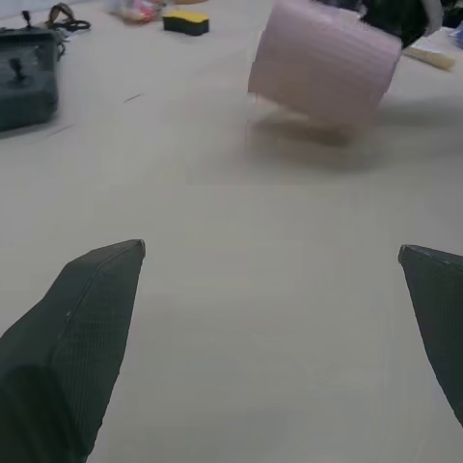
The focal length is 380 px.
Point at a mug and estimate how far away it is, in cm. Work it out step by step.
Location: (323, 66)
Edges: (260, 36), (387, 88)
Size in pixels = sqrt((387 - 260)**2 + (88 - 36)**2) = 137 px
True size ~ 10.0 cm
Depth = focal length * true size / size in pixels = 380 * 10.0 / 137 = 27.7 cm
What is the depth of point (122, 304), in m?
0.085
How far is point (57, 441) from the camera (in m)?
0.062
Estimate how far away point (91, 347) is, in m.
0.068
